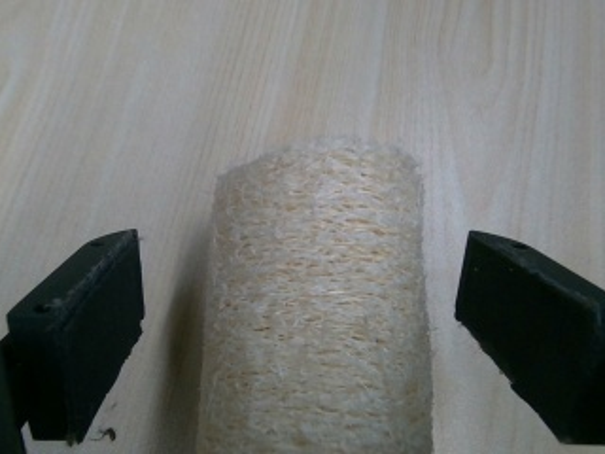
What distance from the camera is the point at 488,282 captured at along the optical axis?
88 millimetres

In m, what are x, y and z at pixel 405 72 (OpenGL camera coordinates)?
(0.036, 0.054, -0.148)

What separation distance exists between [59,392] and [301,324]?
0.04 meters

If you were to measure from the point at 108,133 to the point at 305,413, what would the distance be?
0.349ft

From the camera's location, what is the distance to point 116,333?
0.08m

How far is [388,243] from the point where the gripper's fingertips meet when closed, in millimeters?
39

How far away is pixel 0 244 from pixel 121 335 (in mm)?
65

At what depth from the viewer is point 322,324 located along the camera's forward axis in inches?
2.79

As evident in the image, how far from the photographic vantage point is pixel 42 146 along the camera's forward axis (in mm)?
123

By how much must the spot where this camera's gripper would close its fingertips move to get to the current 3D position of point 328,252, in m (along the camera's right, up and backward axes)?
(0.005, 0.002, 0.039)

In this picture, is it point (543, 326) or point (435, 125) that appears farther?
point (435, 125)

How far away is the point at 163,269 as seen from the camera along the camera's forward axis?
117 millimetres

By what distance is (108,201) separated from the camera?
0.12 meters

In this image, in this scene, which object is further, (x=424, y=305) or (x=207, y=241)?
(x=207, y=241)

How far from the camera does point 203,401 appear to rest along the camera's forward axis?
78mm

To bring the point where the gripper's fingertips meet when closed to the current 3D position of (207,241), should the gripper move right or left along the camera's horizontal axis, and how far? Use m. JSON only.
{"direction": "left", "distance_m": 0.028}

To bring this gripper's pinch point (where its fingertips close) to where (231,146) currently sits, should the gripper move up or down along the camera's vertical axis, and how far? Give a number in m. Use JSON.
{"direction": "up", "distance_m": 0.033}

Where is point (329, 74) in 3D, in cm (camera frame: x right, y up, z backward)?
(0.9, 5.3, -14.4)

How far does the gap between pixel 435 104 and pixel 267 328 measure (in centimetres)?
10.8

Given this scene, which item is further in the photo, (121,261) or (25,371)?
(121,261)

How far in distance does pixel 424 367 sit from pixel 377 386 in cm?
1.4

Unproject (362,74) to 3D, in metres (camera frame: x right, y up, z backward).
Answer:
(0.020, 0.053, -0.146)

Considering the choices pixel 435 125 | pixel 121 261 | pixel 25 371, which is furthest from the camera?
pixel 435 125

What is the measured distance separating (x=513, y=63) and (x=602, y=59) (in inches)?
1.33

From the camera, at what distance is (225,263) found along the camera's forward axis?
0.264 feet

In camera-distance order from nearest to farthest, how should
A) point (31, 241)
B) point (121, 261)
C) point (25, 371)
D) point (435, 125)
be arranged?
point (25, 371) < point (121, 261) < point (31, 241) < point (435, 125)

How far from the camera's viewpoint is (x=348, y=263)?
7.4 centimetres
